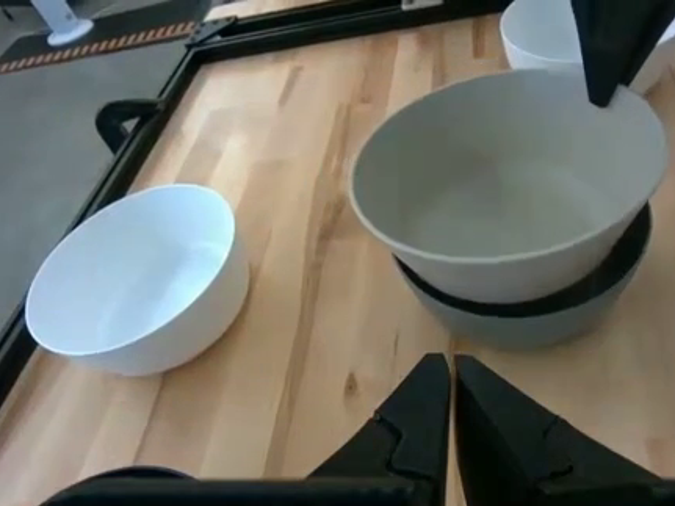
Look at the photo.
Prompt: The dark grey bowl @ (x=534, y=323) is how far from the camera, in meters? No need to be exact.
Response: 0.28

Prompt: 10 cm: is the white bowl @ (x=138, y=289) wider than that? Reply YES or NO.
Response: YES

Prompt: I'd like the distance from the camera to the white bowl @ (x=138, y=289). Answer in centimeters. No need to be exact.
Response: 42

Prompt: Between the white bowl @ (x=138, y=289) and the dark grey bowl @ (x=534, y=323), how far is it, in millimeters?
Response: 327

